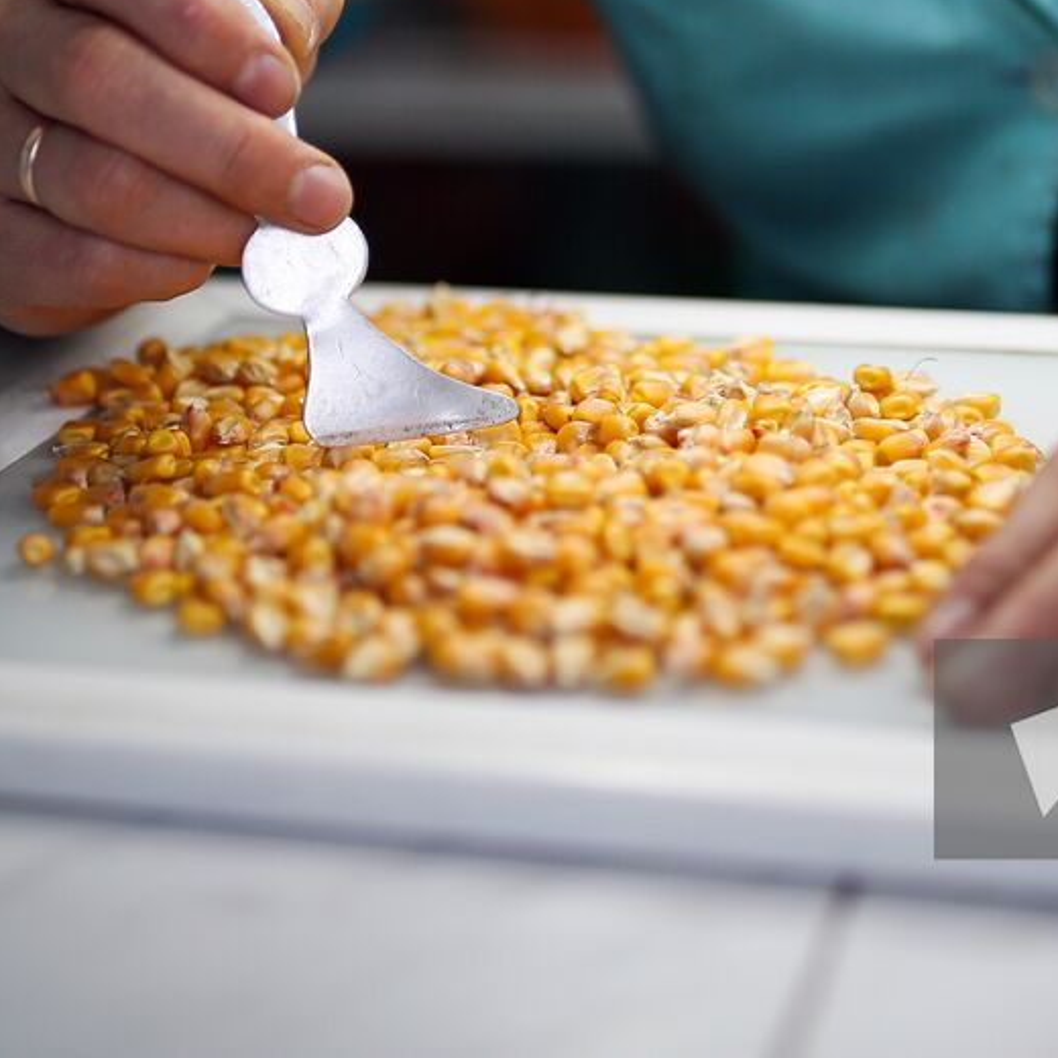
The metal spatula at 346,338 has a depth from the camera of 0.782 m.
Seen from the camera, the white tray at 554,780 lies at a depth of 0.620 m.
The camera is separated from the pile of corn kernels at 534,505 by 0.716 m.
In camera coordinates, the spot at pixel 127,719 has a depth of 0.647 m.
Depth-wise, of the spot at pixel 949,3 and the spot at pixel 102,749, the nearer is the spot at pixel 102,749.
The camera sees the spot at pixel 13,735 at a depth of 0.642 m.
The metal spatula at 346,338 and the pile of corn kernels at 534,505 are 0.092 m apart.
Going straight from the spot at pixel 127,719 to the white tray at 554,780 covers 0.095 m.
